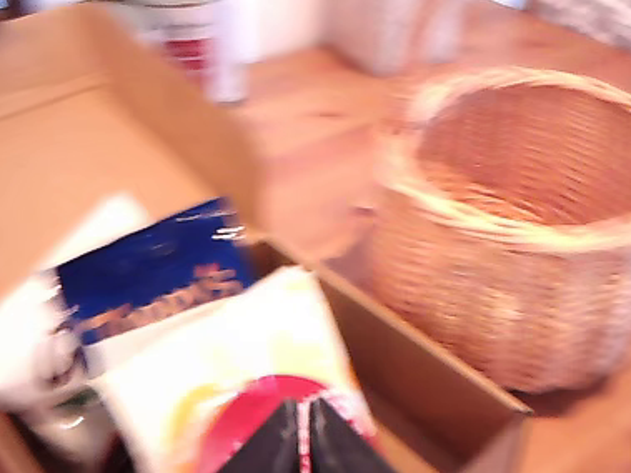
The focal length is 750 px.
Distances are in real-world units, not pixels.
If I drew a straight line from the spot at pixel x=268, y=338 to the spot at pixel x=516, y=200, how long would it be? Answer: around 23.9 cm
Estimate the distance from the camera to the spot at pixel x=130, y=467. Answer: around 37.0 cm
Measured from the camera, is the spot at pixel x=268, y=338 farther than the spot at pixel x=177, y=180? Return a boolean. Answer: false
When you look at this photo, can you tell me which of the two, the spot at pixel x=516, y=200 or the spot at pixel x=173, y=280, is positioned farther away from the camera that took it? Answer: the spot at pixel x=516, y=200
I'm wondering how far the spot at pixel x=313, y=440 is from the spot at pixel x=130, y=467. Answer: around 28.6 cm
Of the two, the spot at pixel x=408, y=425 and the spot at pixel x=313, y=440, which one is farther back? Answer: the spot at pixel x=408, y=425
